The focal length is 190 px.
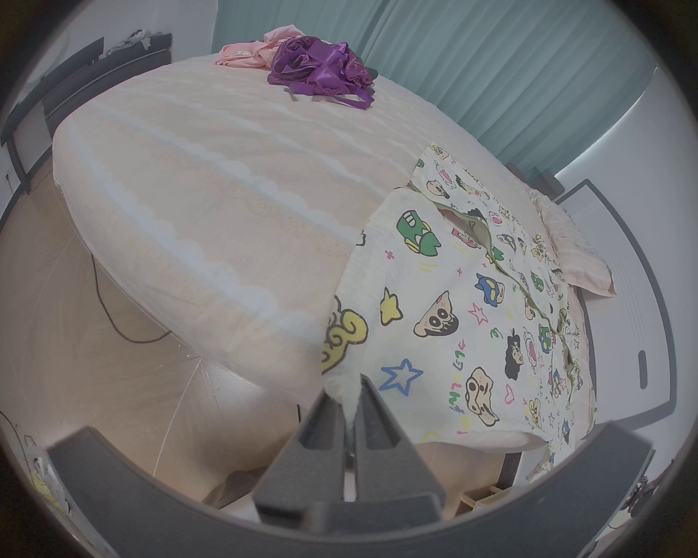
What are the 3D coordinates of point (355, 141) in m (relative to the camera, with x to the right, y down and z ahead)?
(0.010, -0.184, 0.219)

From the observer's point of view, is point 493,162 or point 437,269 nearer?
point 437,269

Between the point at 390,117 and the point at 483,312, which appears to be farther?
the point at 390,117

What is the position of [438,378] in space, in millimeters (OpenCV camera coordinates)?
(61, 67, 111)

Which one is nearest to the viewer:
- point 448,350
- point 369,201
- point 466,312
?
point 448,350

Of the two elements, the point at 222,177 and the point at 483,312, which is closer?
the point at 222,177

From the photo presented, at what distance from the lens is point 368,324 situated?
0.11 meters

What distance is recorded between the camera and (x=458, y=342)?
0.13 meters

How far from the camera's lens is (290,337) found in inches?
4.23

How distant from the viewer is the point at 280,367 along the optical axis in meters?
0.11

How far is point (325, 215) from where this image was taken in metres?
0.14

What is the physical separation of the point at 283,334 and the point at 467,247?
19.6 cm

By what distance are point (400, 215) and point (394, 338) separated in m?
0.10

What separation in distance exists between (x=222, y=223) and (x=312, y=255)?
0.221 feet

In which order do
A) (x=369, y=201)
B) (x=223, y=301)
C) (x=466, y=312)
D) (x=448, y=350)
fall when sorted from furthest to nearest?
(x=369, y=201), (x=466, y=312), (x=448, y=350), (x=223, y=301)

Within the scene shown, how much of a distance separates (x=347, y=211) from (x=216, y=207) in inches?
4.03

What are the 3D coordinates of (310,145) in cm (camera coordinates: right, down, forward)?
(-4.2, -14.9, 18.1)

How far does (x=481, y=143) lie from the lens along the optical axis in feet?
3.48

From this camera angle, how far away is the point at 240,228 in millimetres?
115

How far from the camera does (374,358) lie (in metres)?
0.10

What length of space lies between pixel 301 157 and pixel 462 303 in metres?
0.20

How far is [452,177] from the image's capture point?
265 mm

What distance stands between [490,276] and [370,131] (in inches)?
10.97
